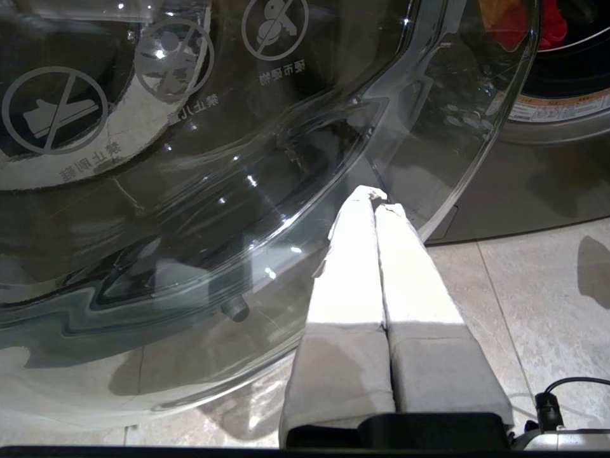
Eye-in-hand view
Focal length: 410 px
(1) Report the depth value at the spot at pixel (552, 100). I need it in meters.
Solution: 0.577 meters
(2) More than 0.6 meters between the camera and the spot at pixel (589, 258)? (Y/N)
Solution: Y
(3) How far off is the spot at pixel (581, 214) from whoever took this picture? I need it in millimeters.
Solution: 809 millimeters
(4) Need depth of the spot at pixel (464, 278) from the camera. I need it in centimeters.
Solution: 79.4 centimeters
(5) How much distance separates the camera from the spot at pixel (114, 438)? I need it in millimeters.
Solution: 669 millimeters
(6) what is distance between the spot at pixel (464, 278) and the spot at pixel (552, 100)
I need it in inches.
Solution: 14.2 inches
